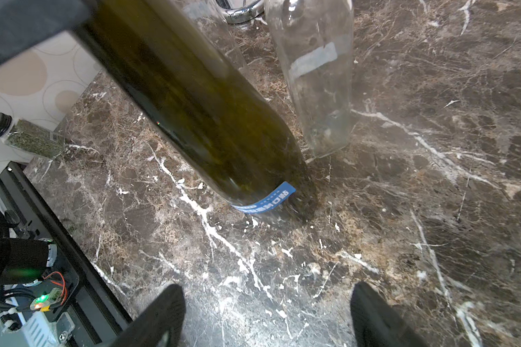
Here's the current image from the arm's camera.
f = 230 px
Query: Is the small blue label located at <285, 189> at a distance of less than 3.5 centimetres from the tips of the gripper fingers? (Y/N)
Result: N
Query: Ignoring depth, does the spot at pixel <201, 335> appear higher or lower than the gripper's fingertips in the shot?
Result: In the shot, the spot at pixel <201, 335> appears lower than the gripper's fingertips.
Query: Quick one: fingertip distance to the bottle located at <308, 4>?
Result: I estimate 15.0 centimetres.
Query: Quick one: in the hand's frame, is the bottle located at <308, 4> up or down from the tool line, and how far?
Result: The gripper should go 10.7 centimetres up.
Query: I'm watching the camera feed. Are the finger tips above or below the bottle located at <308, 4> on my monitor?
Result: In the picture, the finger tips are below the bottle located at <308, 4>.
